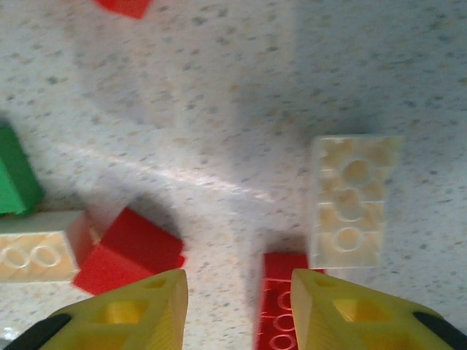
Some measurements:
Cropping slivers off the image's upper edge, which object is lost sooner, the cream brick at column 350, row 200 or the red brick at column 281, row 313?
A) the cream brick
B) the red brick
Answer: A)
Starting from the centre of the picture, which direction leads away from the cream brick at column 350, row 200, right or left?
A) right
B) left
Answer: B)
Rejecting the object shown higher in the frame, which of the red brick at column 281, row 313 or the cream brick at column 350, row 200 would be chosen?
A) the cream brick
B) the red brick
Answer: B)
